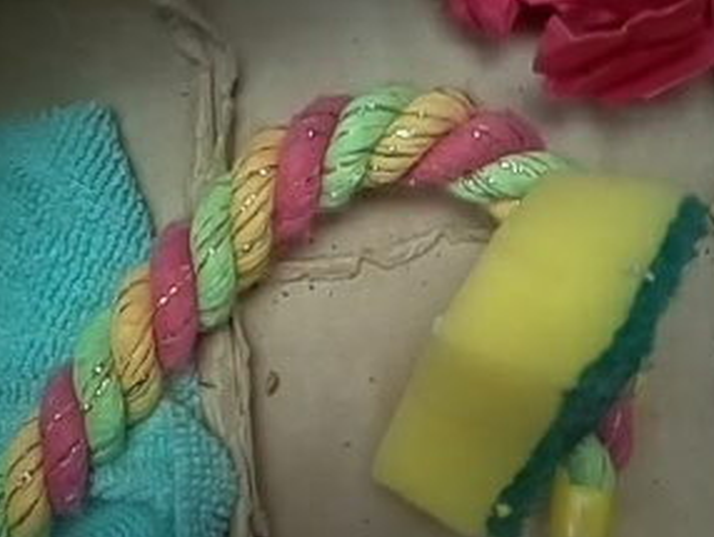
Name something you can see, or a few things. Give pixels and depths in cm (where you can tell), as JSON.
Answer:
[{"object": "coloured rope", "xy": [166, 315]}, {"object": "teal cloth", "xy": [13, 418], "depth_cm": 15.1}, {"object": "yellow sponge", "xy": [540, 355], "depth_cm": 11.9}]

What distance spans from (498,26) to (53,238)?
90mm

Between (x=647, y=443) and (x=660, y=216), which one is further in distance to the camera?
(x=647, y=443)

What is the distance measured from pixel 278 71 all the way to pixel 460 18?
0.122ft

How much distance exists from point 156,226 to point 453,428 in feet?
0.228

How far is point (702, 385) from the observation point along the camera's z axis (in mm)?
175

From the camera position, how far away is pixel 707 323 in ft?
0.575

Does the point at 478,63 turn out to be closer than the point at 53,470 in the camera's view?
No

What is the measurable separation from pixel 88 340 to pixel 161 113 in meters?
0.047

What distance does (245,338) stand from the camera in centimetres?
16.6

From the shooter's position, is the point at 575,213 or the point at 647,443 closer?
the point at 575,213

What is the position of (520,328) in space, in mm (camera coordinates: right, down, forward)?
(23, 8, 121)

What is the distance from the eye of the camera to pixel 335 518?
0.167m

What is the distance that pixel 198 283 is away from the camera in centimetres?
14.6

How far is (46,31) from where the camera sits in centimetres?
15.8

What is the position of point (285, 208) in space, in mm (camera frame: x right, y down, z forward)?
(-12, -11, 148)

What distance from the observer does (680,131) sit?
173 mm

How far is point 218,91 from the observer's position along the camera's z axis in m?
0.163
